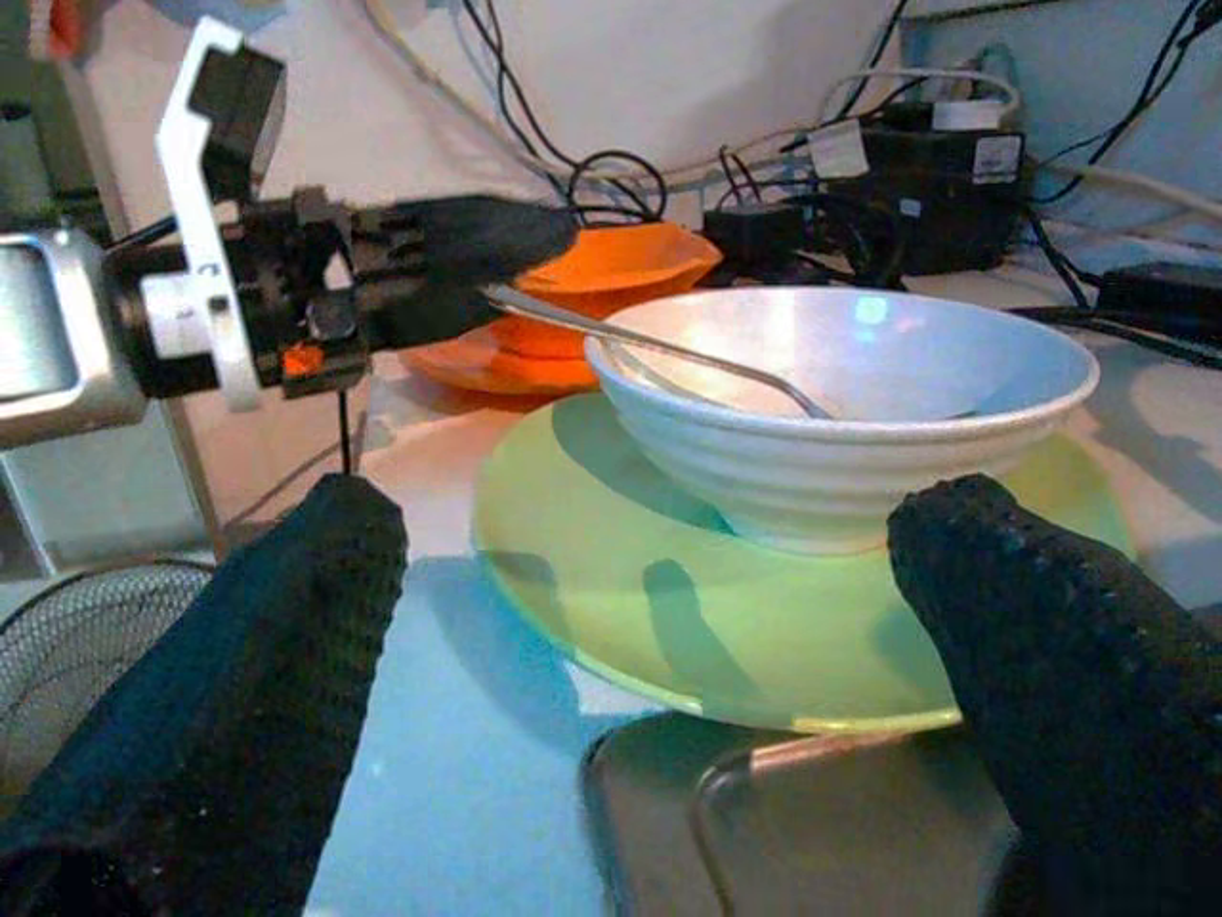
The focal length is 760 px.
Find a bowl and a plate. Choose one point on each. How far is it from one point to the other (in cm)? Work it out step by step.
Bowl: at (804, 486), depth ≈ 20.7 cm
Plate: at (728, 629), depth ≈ 20.2 cm
Difference across the image ≈ 4.3 cm
Depth difference = 20.7 - 20.2 = 0.5 cm
Distance = √(difference across the image² + depth difference²) = √(4.3² + 0.5²) = 4.3 cm
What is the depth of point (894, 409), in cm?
27.7
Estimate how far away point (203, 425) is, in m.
0.79
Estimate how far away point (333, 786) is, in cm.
7.5
